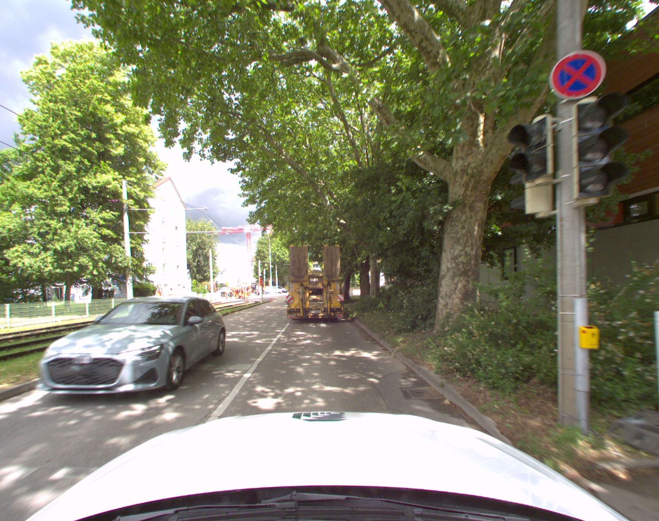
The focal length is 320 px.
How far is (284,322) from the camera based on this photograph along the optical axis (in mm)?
14661

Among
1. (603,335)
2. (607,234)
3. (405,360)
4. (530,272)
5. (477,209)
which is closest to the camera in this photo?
(603,335)

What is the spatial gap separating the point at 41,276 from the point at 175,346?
20388 millimetres

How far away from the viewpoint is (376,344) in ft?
27.5

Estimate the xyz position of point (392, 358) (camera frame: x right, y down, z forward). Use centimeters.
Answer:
(132, 204, 667)

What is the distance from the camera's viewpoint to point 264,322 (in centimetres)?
1452

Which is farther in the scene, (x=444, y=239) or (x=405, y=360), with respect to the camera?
(x=444, y=239)

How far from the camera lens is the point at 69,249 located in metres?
20.9

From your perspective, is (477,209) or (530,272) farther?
(530,272)

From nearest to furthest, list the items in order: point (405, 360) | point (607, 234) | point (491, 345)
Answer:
point (491, 345), point (405, 360), point (607, 234)

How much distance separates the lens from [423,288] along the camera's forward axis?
826 centimetres

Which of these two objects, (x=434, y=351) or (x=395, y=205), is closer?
(x=434, y=351)

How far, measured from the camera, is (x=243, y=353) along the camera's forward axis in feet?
24.4

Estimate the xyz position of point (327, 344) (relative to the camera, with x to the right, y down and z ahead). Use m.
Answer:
(-0.07, 2.28, 8.59)

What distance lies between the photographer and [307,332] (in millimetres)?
11135

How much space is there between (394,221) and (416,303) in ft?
7.13

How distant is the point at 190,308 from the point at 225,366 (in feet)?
5.43

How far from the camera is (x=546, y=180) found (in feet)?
10.9

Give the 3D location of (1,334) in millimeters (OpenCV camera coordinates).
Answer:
(-12825, 2867, 11792)

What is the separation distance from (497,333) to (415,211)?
3.30 metres

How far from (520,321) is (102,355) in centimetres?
625

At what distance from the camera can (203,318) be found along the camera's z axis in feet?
20.2

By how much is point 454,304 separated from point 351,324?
7.10 m
